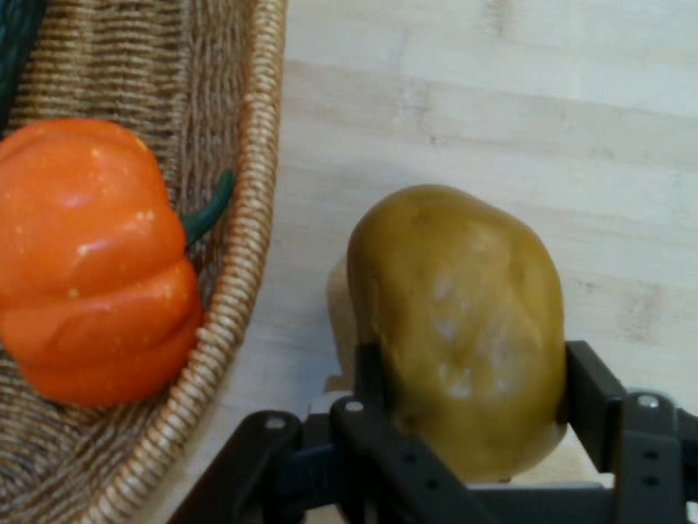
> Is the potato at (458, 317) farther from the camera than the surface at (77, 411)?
No
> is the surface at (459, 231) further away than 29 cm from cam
No
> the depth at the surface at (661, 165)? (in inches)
Estimated at 11 in.
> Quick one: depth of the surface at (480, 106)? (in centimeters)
About 28 cm.
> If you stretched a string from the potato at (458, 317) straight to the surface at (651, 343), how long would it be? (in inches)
Roughly 5 in.
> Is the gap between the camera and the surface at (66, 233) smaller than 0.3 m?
Yes
